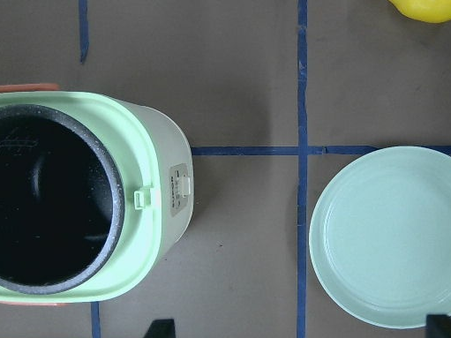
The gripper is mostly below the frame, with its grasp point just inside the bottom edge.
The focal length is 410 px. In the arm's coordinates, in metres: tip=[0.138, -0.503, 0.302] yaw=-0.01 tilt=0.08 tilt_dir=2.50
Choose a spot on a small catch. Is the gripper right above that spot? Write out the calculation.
Small catch: pixel (143, 198)
Where the gripper would land: (295, 214)
Offset right in the image ≈ -0.110 m
Offset up in the image ≈ 0.039 m
Image right, in the arm's axes = (cos(yaw), sin(yaw)) = (cos(-0.01), sin(-0.01)) = (1.000, -0.010)
Image up, in the arm's axes = (-sin(yaw), cos(yaw)) = (0.010, 1.000)
Move = offset right * image right + offset up * image up = -0.110 * (1.000, -0.010) + 0.039 * (0.010, 1.000) = (-0.110, 0.040) m
Goal = tip + move = (0.138, -0.503) + (-0.110, 0.040) = (0.028, -0.463) m
Distance to move = sqrt((-0.110)^2 + 0.040^2) = 0.117 m
Lined up (within 0.02 m)? 0.117 >= 0.02, so no
